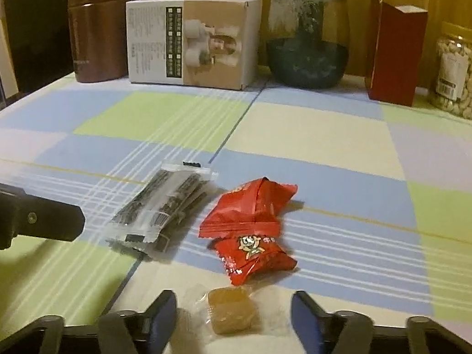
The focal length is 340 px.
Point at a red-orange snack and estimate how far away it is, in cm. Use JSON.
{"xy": [245, 256], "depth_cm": 18.2}
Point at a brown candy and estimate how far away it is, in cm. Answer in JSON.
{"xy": [232, 311], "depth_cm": 15.5}
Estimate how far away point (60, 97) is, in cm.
46.4
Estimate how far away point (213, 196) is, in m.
0.25
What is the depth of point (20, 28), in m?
0.71
